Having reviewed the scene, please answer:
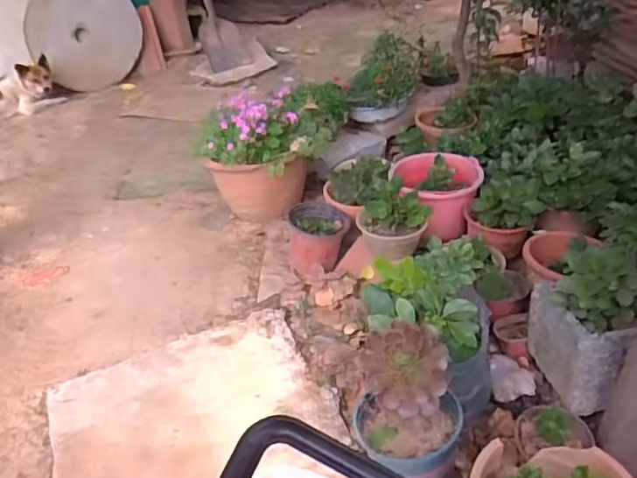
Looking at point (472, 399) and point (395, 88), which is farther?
point (395, 88)

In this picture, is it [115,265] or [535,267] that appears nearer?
[535,267]

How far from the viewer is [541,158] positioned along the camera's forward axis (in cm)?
152.3

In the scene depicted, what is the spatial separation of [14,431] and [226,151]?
0.916 meters

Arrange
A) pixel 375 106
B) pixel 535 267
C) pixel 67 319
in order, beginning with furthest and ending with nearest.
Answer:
pixel 375 106
pixel 67 319
pixel 535 267

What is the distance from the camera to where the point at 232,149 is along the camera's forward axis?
1.722 meters

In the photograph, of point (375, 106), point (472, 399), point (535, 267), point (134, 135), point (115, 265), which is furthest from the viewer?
point (134, 135)

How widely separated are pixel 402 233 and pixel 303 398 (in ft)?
1.624

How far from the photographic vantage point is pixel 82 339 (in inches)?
54.45

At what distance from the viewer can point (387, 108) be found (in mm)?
2059

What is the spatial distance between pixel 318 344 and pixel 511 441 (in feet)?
1.487

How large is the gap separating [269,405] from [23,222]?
1.263 meters

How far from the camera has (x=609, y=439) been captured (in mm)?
991

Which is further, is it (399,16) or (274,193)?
(399,16)

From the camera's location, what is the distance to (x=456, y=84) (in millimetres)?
2168

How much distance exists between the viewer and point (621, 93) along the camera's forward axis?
6.227 ft

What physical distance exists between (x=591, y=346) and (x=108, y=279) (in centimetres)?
118.6

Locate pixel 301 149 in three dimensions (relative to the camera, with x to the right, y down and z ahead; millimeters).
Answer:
(-49, -257, 1666)

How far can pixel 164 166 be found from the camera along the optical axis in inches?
89.72

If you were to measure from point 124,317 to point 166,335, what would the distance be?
142 millimetres

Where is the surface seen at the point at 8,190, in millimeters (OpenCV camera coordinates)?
(-1177, -184, 2209)

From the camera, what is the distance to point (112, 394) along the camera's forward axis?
1.230 m

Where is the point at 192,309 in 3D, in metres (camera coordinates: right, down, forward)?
(-0.310, 0.174, 1.438)
